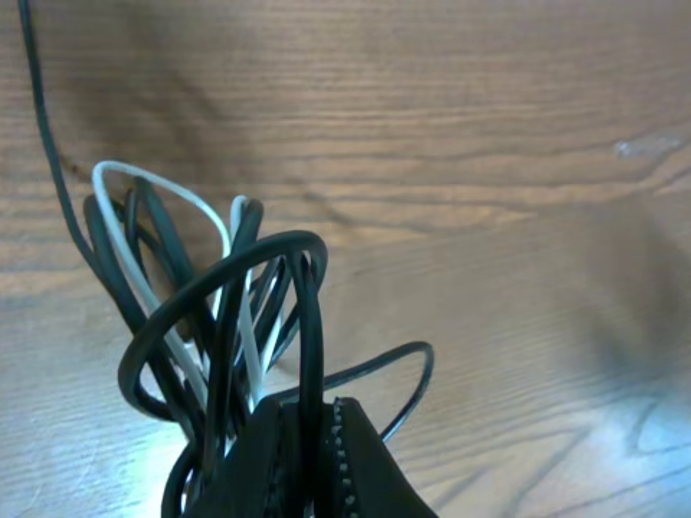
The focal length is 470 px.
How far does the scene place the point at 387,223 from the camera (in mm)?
325

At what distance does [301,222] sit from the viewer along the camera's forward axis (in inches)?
11.77

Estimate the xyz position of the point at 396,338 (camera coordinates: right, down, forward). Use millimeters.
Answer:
(34, 55, 326)

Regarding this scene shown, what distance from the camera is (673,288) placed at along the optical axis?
44.5 centimetres

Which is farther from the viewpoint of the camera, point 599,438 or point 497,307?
point 599,438

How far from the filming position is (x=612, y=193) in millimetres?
415

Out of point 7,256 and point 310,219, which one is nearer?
point 7,256

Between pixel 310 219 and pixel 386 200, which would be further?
pixel 386 200

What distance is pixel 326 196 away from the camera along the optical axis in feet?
1.005

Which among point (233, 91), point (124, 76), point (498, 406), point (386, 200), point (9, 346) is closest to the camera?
point (9, 346)

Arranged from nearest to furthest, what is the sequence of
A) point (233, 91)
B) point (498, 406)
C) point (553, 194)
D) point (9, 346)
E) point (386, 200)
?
1. point (9, 346)
2. point (233, 91)
3. point (386, 200)
4. point (498, 406)
5. point (553, 194)

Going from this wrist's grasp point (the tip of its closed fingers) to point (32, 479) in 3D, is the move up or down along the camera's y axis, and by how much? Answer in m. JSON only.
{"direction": "down", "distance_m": 0.084}

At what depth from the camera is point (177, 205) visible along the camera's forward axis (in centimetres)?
26.8

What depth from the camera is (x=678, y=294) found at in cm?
44.8

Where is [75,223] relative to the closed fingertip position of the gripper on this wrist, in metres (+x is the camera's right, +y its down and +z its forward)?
(-0.140, -0.053, 0.150)

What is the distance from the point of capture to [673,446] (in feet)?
1.447

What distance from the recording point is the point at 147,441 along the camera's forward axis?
0.259 metres

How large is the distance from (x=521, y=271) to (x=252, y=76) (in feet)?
0.804

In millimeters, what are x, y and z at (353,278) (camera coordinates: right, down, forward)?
(5, 13, 313)

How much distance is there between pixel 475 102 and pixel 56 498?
1.220 ft

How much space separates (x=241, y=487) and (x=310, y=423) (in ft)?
0.084

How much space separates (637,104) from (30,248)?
19.05 inches

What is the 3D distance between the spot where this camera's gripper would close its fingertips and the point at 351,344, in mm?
219

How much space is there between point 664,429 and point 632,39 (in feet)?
1.144

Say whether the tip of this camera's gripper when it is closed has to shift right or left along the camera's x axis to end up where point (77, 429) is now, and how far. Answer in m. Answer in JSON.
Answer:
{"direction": "left", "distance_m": 0.139}

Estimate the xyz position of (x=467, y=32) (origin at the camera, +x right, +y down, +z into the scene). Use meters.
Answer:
(0.090, -0.169, 0.355)

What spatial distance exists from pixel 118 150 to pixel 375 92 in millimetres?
171
